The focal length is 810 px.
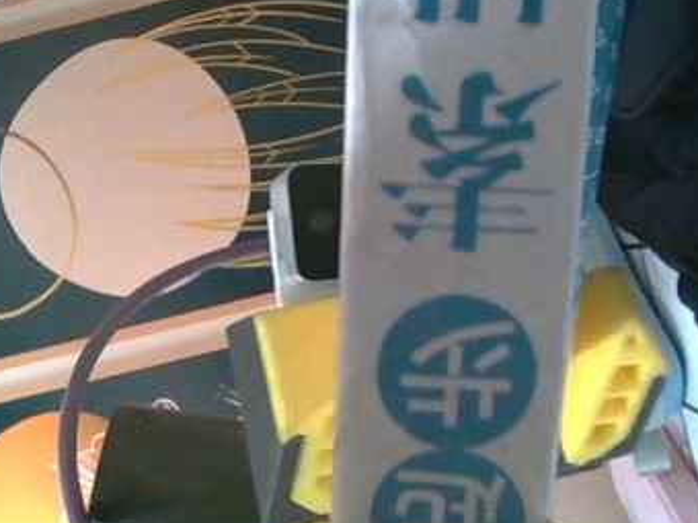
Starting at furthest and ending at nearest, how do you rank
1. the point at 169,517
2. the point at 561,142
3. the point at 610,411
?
the point at 169,517 > the point at 610,411 > the point at 561,142

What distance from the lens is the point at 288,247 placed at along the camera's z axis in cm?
29.7

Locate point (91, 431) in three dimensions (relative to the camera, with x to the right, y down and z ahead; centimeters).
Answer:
(-25.6, 17.0, 82.3)

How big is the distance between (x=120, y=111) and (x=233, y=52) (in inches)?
5.02

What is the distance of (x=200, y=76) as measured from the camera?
0.814 m

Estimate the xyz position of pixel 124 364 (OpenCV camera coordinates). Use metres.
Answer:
(-0.223, 0.102, 0.821)

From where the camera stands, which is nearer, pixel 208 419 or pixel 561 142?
pixel 561 142

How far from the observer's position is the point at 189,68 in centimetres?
81.5

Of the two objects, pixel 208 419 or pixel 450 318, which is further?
pixel 208 419

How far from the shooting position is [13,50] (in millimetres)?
828

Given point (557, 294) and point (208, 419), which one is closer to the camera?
point (557, 294)

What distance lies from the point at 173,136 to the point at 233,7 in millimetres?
141

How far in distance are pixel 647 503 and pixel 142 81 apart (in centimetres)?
60.3

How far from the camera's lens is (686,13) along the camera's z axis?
0.727 feet

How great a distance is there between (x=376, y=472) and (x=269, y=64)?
0.791m

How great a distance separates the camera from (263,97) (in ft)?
2.653

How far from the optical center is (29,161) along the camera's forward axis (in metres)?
0.829

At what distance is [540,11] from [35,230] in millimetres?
851

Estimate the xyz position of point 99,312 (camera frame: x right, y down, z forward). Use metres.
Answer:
(-0.248, 0.051, 0.824)

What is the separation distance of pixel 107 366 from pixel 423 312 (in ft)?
2.691

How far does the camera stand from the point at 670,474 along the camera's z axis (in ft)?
1.644

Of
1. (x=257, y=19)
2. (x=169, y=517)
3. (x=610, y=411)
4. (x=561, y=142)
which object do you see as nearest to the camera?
(x=561, y=142)

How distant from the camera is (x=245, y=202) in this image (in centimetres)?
81.1
